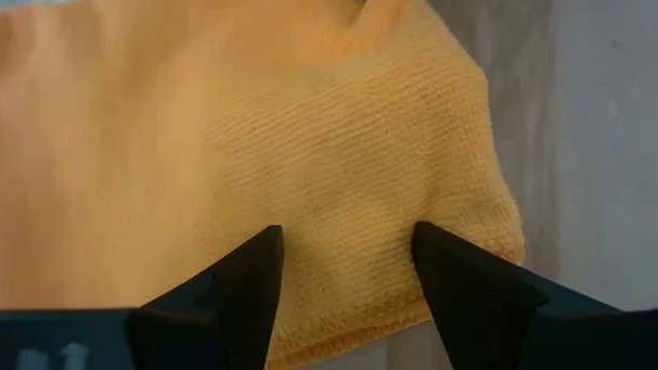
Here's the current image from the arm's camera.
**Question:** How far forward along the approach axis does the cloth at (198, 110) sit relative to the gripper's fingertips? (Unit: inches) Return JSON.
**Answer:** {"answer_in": 1.2}

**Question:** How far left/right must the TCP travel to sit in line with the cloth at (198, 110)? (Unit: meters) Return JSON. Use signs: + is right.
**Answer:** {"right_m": -0.052}

